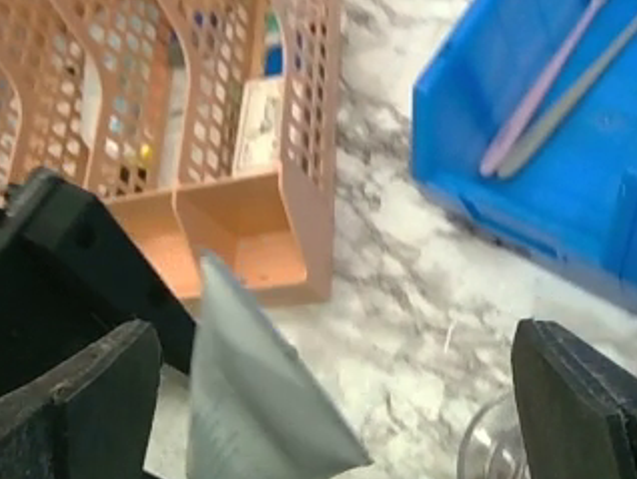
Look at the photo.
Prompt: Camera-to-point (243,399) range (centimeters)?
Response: 18.3

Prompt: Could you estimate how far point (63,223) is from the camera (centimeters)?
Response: 22.2

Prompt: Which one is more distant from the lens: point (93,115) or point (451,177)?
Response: point (93,115)

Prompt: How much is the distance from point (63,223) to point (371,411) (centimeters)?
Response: 34.3

